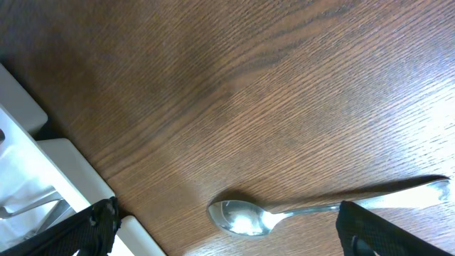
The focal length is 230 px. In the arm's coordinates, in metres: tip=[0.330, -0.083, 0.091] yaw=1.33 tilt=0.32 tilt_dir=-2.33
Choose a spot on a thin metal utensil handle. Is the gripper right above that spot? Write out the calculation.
Thin metal utensil handle: pixel (430, 194)
Going straight down, the gripper lands at: (259, 139)
Offset right in the picture ≈ 0.123 m
Offset up in the picture ≈ -0.030 m
Picture right, in the arm's axes = (cos(yaw), sin(yaw)) = (cos(1.33), sin(1.33)) = (0.238, 0.971)
Picture up, in the arm's axes = (-sin(yaw), cos(yaw)) = (-0.971, 0.238)
Move = offset right × picture right + offset up × picture up = 0.123 × (0.238, 0.971) + (-0.030) × (-0.971, 0.238) = (0.058, 0.112) m
Target = tip + move = (0.330, -0.083) + (0.058, 0.112) = (0.388, 0.029) m
Length of the move = √(0.058² + 0.112²) = 0.126 m
Lined up (within 0.02 m)? 0.126 ≥ 0.02, so no
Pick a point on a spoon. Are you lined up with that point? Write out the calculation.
Spoon: pixel (237, 216)
Going straight down, the gripper lands at: (259, 139)
Offset right in the picture ≈ -0.017 m
Offset up in the picture ≈ -0.074 m
Picture right, in the arm's axes = (cos(yaw), sin(yaw)) = (cos(1.33), sin(1.33)) = (0.238, 0.971)
Picture up, in the arm's axes = (-sin(yaw), cos(yaw)) = (-0.971, 0.238)
Move = offset right × picture right + offset up × picture up = -0.017 × (0.238, 0.971) + (-0.074) × (-0.971, 0.238) = (0.068, -0.034) m
Target = tip + move = (0.330, -0.083) + (0.068, -0.034) = (0.398, -0.117) m
Length of the move = √(0.068² + (-0.034)²) = 0.076 m
Lined up (within 0.02 m)? 0.076 ≥ 0.02, so no
